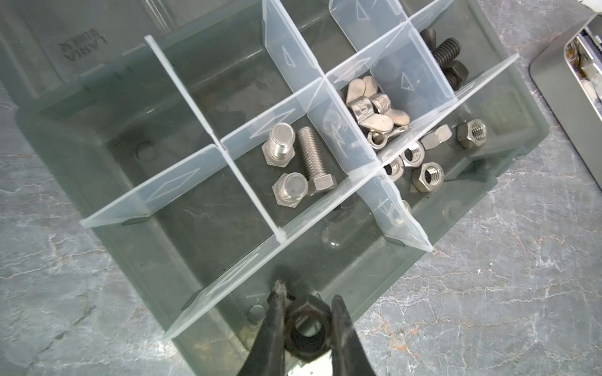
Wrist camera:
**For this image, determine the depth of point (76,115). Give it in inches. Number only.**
4.9

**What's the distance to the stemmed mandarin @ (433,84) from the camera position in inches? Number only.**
No stemmed mandarin in view

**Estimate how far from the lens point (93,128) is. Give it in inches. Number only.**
5.5

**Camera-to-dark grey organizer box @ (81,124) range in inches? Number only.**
5.2

